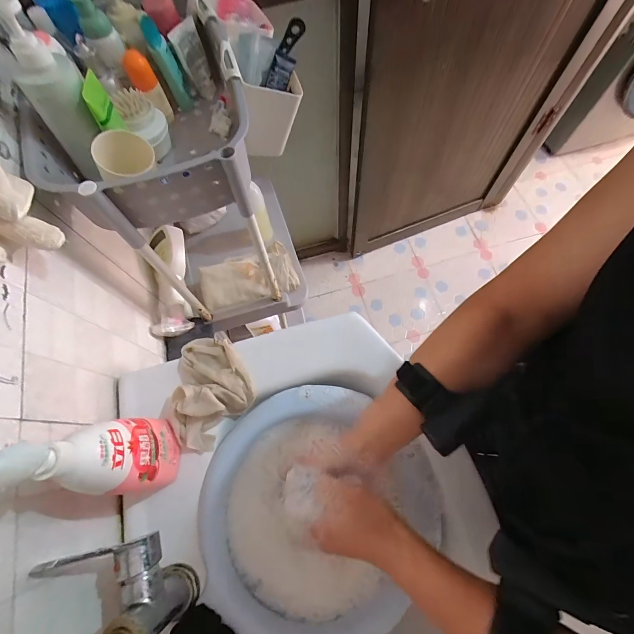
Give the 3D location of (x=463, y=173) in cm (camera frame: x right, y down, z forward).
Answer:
(57.5, -56.4, 126.9)

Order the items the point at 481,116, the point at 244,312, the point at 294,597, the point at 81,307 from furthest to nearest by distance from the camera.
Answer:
the point at 481,116 > the point at 244,312 > the point at 81,307 > the point at 294,597

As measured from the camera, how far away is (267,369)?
0.467 metres

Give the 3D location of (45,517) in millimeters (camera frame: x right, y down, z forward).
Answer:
(-271, 200, 316)

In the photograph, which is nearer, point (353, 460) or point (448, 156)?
point (353, 460)

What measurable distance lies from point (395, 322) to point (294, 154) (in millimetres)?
726

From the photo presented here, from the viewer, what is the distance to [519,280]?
29.9cm

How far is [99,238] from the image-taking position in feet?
1.813

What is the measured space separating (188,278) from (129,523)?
1.976 feet

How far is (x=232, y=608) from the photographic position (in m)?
0.371

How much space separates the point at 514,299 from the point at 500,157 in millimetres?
1242

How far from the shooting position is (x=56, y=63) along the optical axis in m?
0.395

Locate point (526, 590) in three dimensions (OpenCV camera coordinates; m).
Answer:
(0.170, 0.221, 0.252)

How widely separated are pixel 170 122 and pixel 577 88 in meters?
1.213

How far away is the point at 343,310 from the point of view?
1.358 meters

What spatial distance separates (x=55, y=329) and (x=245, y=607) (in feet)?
1.352

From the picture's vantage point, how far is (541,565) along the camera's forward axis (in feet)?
0.854

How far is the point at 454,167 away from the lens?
48.59 inches

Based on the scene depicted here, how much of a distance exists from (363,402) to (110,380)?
374 millimetres

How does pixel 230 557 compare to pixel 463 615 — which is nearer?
pixel 463 615

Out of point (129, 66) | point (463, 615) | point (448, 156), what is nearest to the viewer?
point (463, 615)

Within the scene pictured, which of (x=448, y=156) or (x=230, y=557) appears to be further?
(x=448, y=156)

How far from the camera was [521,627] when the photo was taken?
0.780ft
